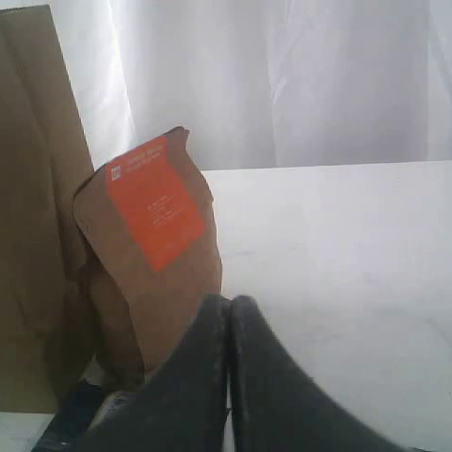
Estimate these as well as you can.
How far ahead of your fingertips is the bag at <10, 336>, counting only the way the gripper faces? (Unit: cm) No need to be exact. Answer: 18
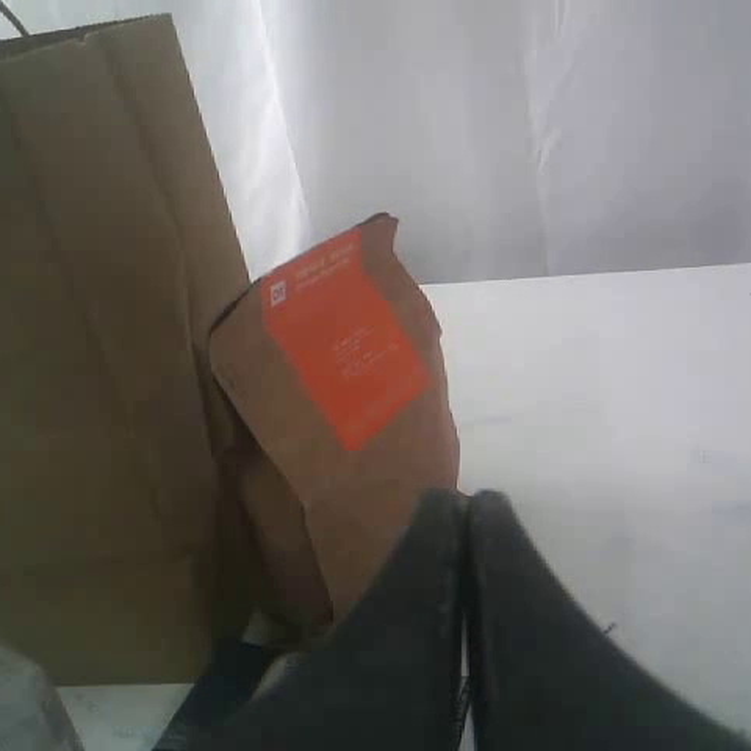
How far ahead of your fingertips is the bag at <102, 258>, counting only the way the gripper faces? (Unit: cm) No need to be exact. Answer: 17
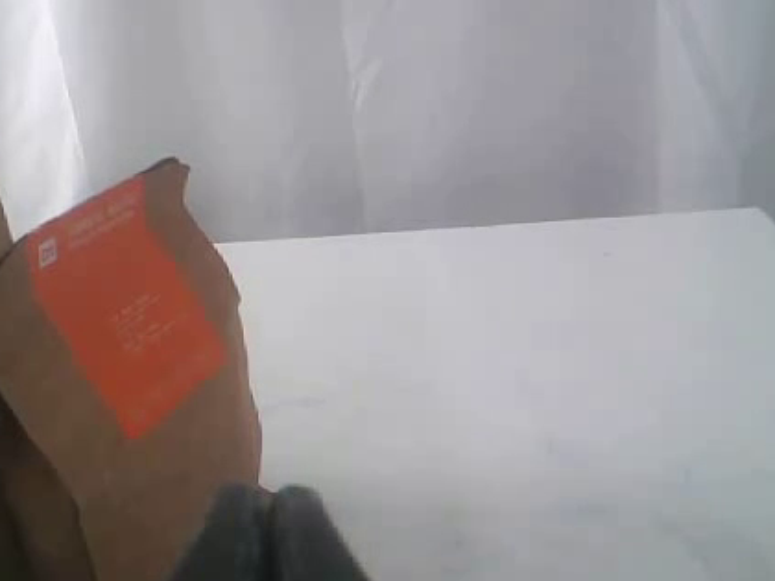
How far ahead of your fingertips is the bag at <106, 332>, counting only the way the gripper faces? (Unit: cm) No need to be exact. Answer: 21
